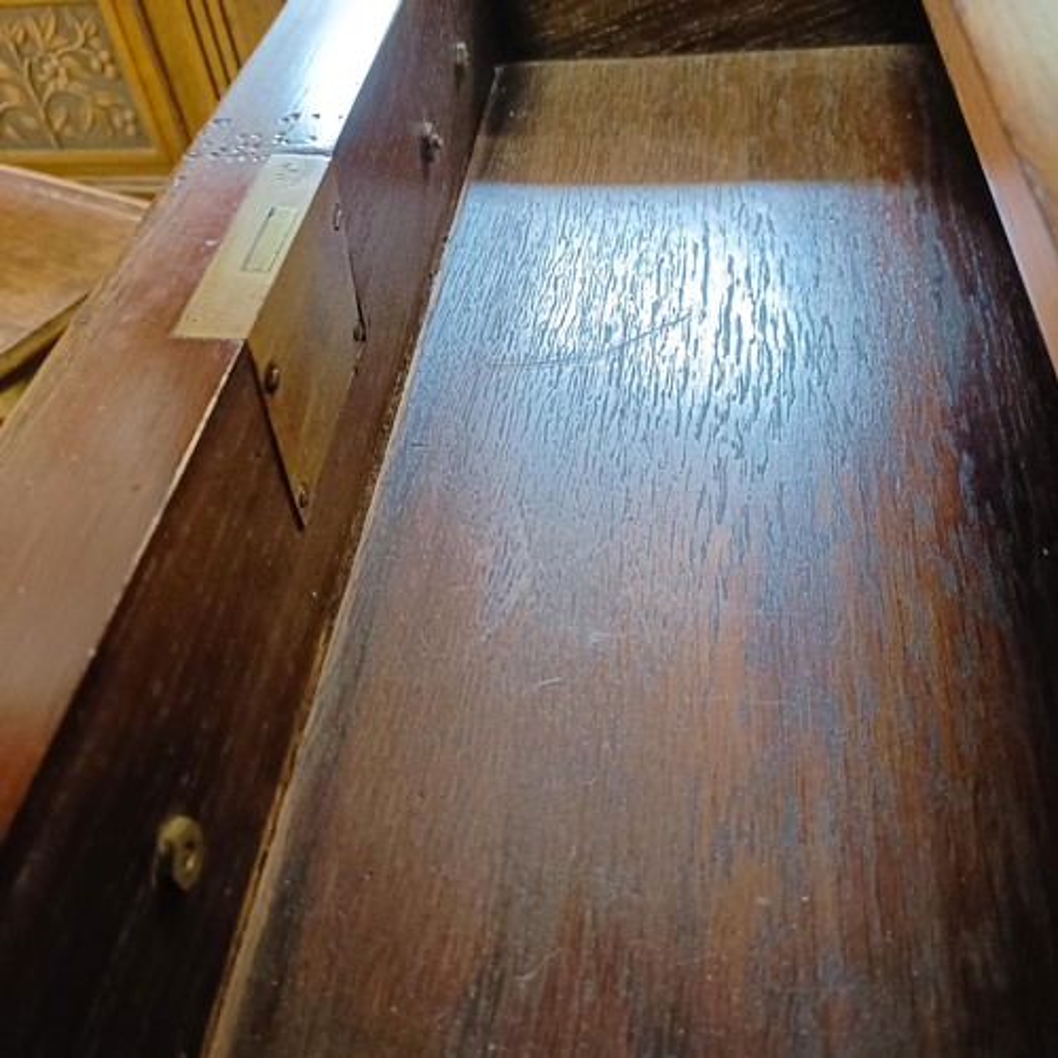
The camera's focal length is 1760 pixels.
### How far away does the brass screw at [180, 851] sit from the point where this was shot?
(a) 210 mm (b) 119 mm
(a)

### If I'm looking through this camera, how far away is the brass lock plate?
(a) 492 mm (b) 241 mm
(b)

